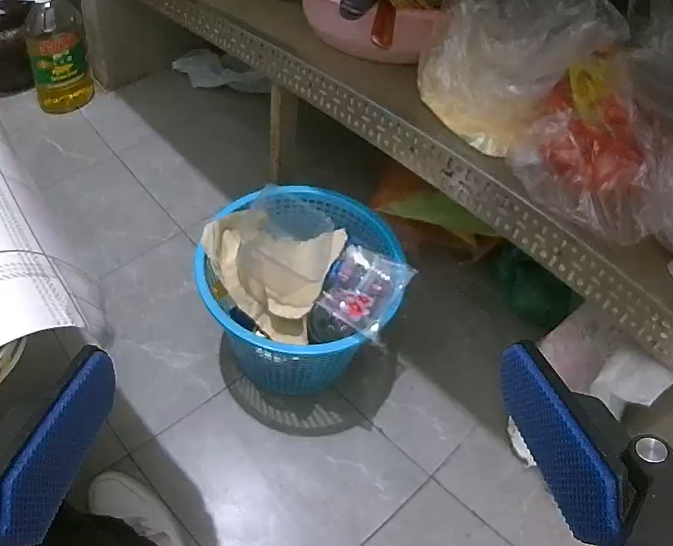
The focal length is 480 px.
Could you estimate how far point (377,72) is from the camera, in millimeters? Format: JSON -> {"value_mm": 560}
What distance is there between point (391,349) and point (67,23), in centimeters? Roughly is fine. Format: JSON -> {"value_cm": 99}
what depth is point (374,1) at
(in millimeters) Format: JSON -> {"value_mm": 433}
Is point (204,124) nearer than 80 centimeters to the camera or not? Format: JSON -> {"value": false}
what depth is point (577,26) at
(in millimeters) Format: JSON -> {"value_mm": 351}
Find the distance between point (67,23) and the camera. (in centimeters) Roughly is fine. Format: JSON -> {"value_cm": 87}
